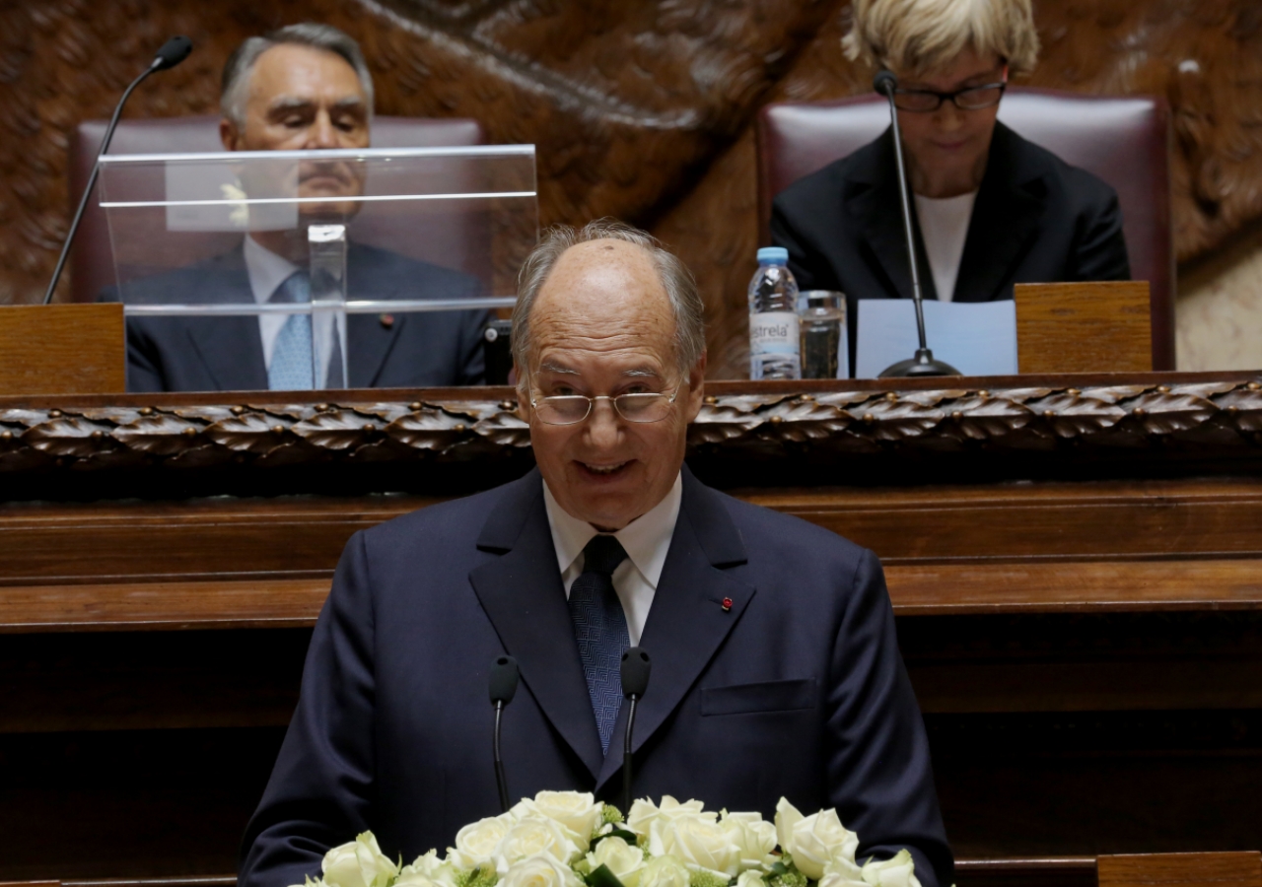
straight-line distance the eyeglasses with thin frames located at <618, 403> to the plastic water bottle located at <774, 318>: 55 cm.
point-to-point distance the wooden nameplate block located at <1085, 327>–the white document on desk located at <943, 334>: 20 cm.
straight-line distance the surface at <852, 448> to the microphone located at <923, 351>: 22 cm.
